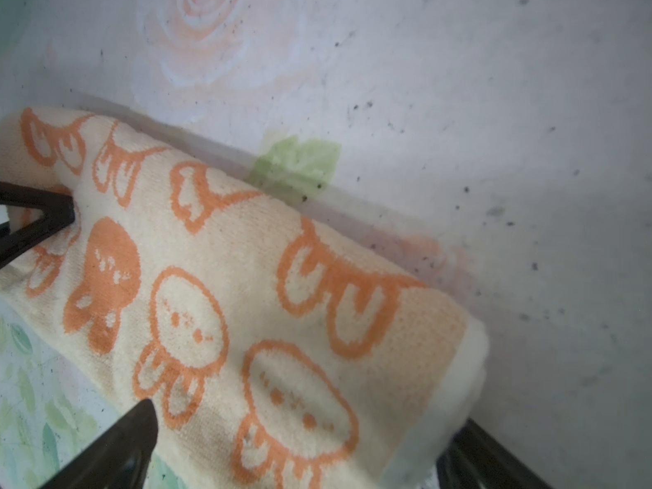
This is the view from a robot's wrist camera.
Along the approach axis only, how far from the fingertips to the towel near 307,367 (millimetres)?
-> 6 millimetres
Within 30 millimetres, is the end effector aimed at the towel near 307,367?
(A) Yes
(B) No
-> A
